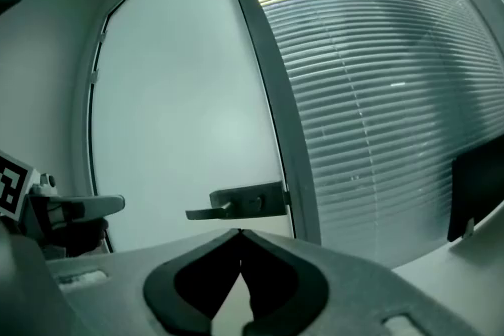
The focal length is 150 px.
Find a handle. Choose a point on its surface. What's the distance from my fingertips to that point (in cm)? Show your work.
Where the fingertips would meet: at (232, 221), depth ≈ 10.7 cm
Handle: at (240, 200), depth ≈ 34.3 cm
Ahead = object depth − fingertip depth = 34.3 − 10.7 = 23.6 cm
Right of the fingertips ≈ 0.3 cm
Down from the fingertips ≈ 6.3 cm
Distance = √(ahead² + right² + down²) = √(23.6² + 0.3² + 6.3²) = 24.4 cm
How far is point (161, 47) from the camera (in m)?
0.445
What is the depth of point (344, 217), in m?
0.297
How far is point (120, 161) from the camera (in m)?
0.497
